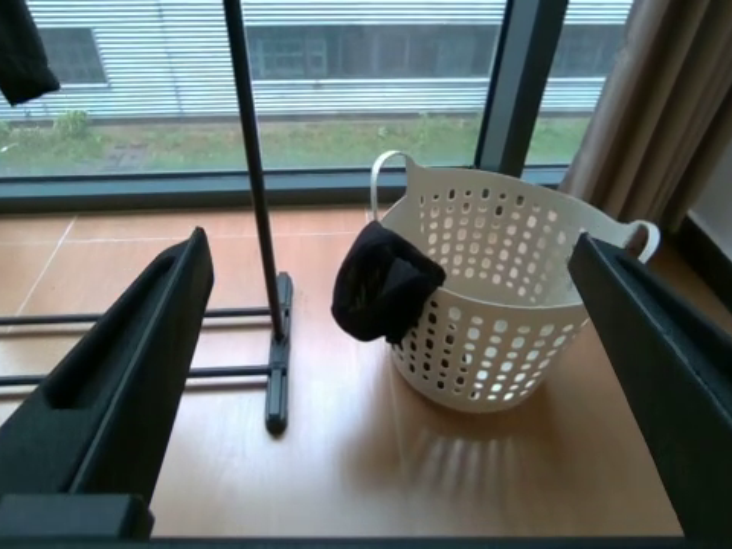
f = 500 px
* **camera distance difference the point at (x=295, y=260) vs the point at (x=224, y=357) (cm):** 22
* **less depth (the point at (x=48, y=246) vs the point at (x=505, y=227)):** point at (x=505, y=227)
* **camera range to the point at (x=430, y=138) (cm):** 146
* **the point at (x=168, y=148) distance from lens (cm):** 135
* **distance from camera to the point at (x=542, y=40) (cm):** 122
